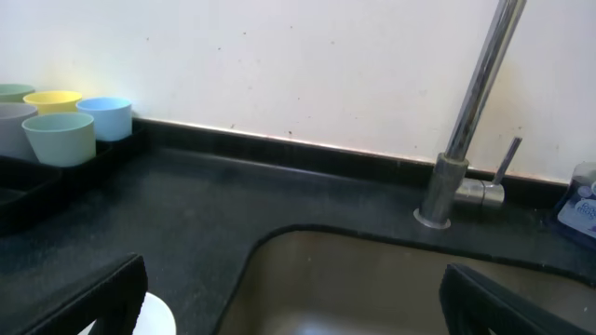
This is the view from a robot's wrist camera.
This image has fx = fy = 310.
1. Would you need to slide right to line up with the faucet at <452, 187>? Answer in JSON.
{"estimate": true}
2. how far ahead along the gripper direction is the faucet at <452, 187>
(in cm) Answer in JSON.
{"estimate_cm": 25.5}
